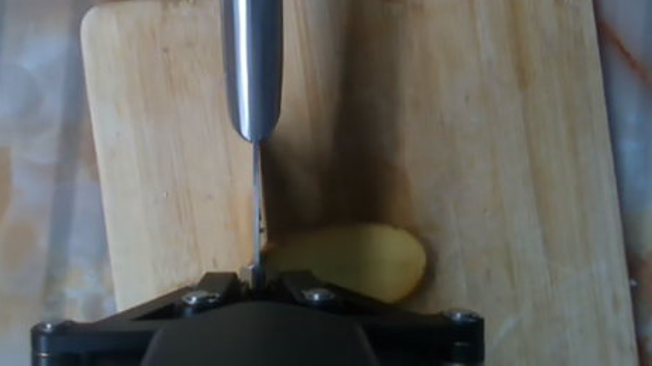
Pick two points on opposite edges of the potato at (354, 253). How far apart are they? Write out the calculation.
Actual span ≈ 6.0 cm
Edges: (294, 236), (422, 274)
Span in the image = sqrt((422 - 294)^2 + (274 - 236)^2) = 134 px
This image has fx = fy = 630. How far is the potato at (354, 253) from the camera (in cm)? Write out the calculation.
Depth = focal length * actual span / span in the image = 630 * 6.0 / 134 = 28.2 cm
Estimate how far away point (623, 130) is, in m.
0.31
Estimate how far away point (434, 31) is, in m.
0.29
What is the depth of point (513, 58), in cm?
29.2
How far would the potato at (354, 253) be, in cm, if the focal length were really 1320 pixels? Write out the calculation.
Depth = focal length * actual span / span in the image = 1320 * 6.0 / 134 = 59.1 cm
